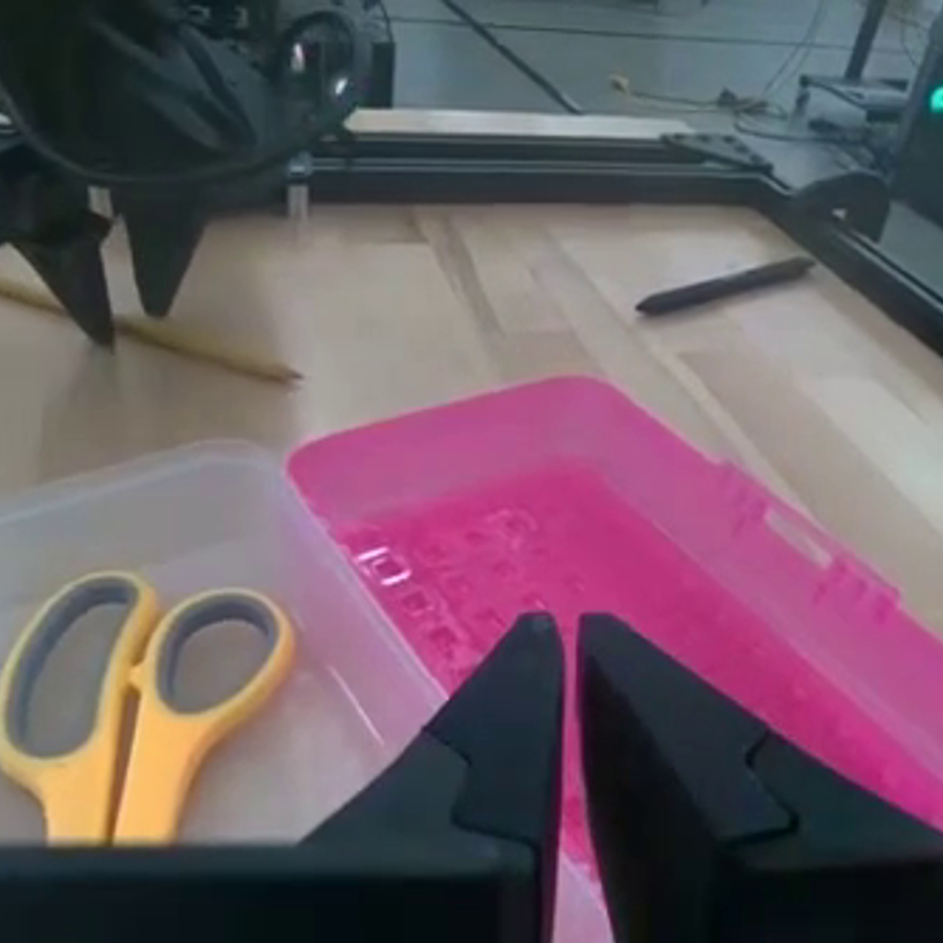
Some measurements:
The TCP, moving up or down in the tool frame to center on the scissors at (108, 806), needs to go 3 in down.
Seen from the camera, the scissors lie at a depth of 8 in.
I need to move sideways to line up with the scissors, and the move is 4 in to the left.
